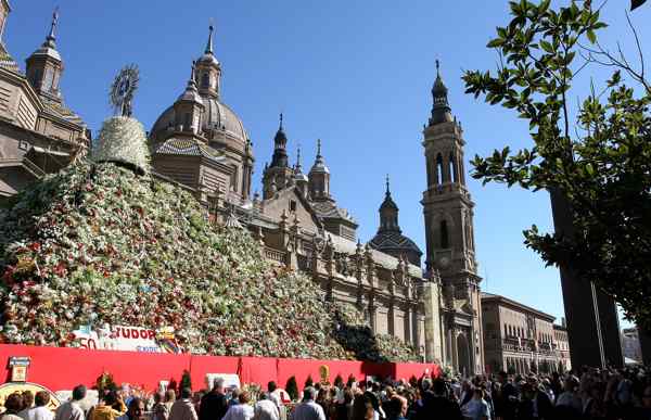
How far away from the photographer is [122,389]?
10.2 metres

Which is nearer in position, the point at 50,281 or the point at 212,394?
the point at 212,394

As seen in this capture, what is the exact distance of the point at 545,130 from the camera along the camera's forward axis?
8469 millimetres

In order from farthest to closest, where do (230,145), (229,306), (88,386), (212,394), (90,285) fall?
1. (230,145)
2. (229,306)
3. (90,285)
4. (88,386)
5. (212,394)

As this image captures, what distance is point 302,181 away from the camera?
238ft

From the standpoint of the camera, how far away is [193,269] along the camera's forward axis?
18000 millimetres

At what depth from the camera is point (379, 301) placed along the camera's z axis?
46781 mm

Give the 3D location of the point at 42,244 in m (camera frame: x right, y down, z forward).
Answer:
(-8.09, 0.99, 13.75)

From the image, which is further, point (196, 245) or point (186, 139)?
point (186, 139)

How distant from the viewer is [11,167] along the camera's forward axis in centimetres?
2602

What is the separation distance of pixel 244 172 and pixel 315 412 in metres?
50.2

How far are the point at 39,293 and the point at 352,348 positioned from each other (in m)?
15.4

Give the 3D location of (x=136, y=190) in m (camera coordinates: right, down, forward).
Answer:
(-7.47, -0.77, 18.95)

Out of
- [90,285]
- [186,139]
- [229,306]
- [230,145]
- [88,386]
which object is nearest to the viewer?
[88,386]

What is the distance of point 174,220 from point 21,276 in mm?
7406

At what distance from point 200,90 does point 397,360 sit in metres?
42.8

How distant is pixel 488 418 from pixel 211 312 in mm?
10097

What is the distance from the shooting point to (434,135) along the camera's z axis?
79.6 metres

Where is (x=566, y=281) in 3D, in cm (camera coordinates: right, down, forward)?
(1134, 336, 2256)

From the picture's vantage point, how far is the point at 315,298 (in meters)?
25.8

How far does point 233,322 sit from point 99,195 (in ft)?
21.5

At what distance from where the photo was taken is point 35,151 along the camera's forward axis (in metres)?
28.6

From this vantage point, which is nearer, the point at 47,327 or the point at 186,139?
the point at 47,327
